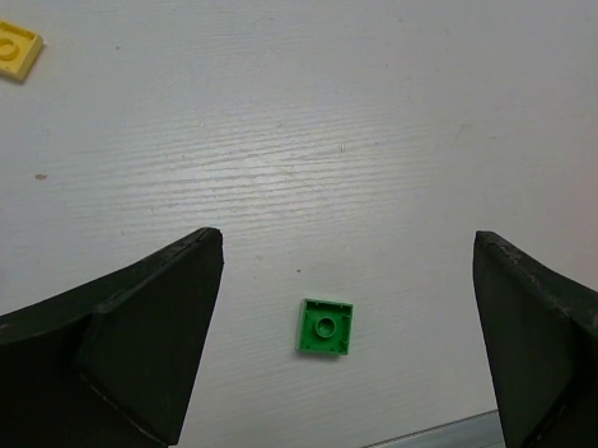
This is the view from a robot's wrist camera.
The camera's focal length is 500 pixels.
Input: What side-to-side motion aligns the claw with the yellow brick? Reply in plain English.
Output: The left/right displacement of the yellow brick relative to the tool tip is 23.4 cm to the left.
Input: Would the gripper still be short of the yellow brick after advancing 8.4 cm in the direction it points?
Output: Yes.
